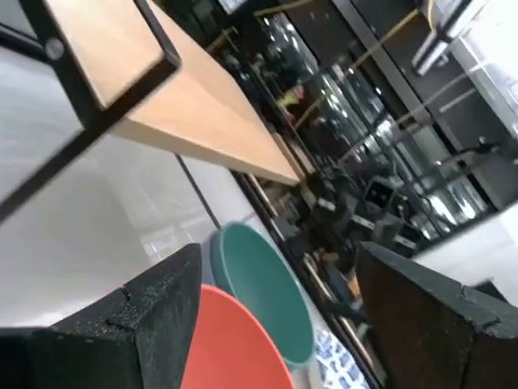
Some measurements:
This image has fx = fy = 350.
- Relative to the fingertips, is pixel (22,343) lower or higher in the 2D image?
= lower
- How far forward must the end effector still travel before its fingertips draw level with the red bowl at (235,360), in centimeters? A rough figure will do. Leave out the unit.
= 11
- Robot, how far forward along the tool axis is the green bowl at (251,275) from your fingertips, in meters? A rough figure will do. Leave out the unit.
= 0.27
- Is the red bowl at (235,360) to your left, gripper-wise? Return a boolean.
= true
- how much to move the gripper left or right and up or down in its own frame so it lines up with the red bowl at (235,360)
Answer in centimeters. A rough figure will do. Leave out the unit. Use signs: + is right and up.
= -2, -15
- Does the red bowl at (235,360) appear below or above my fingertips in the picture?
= below
